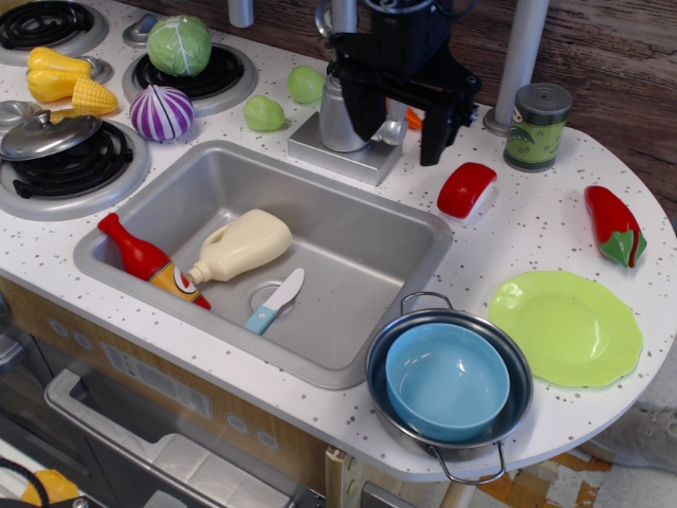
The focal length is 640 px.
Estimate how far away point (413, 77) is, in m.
0.372
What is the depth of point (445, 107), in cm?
37.6
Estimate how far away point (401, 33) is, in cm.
35.3
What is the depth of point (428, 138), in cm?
39.6
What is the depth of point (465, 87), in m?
0.363
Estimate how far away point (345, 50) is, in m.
0.394
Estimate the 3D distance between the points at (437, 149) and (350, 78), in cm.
7.0
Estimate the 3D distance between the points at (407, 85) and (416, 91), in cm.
0.8
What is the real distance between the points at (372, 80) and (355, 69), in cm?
1.3
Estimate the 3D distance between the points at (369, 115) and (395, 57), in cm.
6.7
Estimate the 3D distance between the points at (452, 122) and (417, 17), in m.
0.070
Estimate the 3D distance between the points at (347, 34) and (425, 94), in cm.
6.4
